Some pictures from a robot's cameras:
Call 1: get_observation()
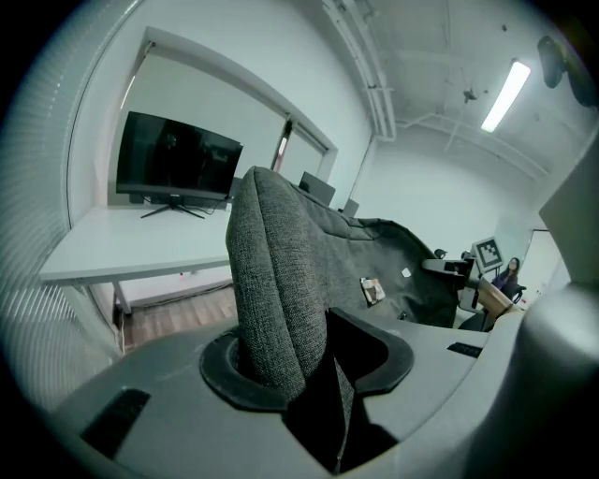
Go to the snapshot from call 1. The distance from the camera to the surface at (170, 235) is 46.5 centimeters.
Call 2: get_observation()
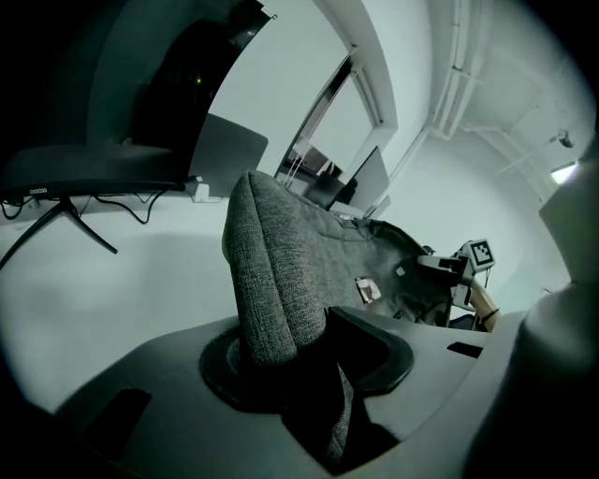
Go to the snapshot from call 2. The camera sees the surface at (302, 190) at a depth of 122.8 centimeters.
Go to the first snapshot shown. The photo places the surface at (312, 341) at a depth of 6.9 centimeters.
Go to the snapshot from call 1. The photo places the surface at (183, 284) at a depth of 103.6 centimeters.
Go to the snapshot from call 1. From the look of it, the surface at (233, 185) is 91.2 centimeters from the camera.
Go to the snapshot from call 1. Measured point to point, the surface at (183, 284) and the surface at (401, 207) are 335.5 centimeters apart.
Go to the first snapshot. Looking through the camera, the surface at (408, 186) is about 217.8 centimeters away.
